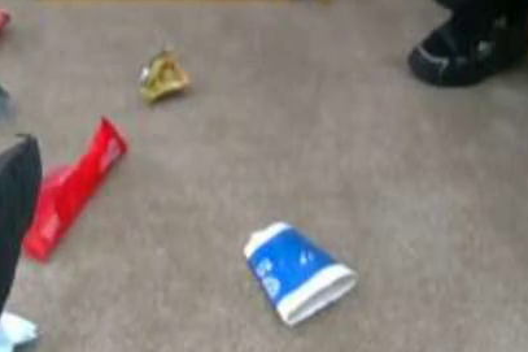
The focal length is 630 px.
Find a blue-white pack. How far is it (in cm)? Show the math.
Pixel: (299, 273)
Opposite edges: (262, 288), (322, 249)
Size in the image = √((322 − 262)² + (288 − 249)²) = 72 px
True size ≈ 9.1 cm
Depth = focal length × true size ÷ size in the image = 630 × 9.1 ÷ 72 = 79.6 cm
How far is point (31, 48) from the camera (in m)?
1.18
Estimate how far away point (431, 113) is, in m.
1.12
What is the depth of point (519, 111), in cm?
116.0
